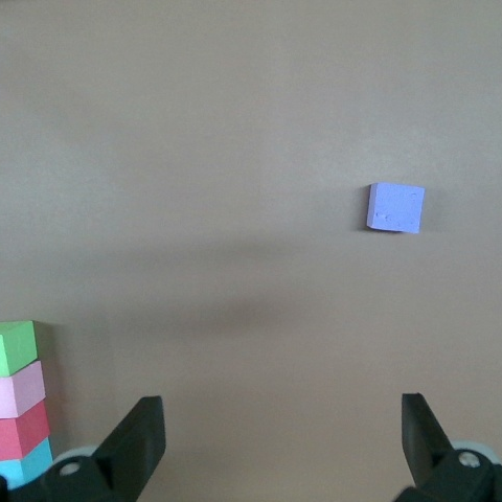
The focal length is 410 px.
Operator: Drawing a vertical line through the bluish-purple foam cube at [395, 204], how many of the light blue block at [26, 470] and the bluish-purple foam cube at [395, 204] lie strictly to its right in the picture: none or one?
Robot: none
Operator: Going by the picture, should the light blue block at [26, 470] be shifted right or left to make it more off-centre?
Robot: left
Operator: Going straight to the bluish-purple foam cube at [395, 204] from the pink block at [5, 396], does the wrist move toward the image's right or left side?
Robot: right
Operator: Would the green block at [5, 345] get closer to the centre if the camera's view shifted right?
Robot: no
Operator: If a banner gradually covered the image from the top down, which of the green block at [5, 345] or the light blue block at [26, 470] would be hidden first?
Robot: the green block
